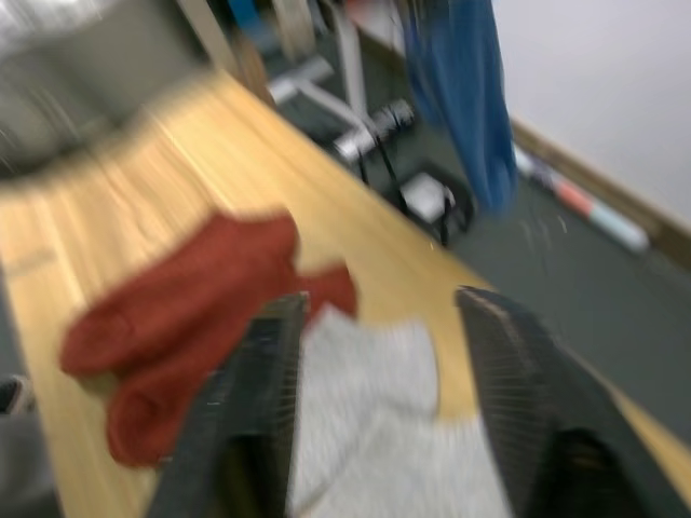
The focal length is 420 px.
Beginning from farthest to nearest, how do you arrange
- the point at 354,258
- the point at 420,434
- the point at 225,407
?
1. the point at 354,258
2. the point at 420,434
3. the point at 225,407

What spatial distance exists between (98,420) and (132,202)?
21.1 centimetres

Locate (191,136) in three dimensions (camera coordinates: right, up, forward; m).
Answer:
(-0.170, 0.129, 0.456)

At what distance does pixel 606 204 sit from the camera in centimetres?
109.7

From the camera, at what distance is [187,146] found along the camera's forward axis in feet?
1.466

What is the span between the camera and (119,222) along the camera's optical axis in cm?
39.0

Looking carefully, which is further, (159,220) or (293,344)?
(159,220)

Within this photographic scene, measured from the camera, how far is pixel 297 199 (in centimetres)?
38.2

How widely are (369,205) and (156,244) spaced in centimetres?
19.2

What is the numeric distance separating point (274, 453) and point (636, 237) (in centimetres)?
121.6

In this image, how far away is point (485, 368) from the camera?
0.279 feet

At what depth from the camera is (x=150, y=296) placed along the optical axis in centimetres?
32.4

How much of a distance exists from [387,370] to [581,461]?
0.219m

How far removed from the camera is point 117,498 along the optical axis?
9.88 inches

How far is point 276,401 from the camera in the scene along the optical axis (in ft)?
0.207

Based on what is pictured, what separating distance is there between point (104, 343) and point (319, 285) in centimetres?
15.9

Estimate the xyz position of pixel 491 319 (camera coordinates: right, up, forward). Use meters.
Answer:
(0.028, -0.013, 0.081)

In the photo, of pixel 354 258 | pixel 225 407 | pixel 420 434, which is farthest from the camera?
pixel 354 258

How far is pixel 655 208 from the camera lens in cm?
99.3

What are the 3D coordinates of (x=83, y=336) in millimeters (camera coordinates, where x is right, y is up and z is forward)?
(-190, -59, 299)

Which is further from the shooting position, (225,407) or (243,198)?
(243,198)

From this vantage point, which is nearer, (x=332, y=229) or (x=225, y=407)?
(x=225, y=407)

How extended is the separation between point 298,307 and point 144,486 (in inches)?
9.27
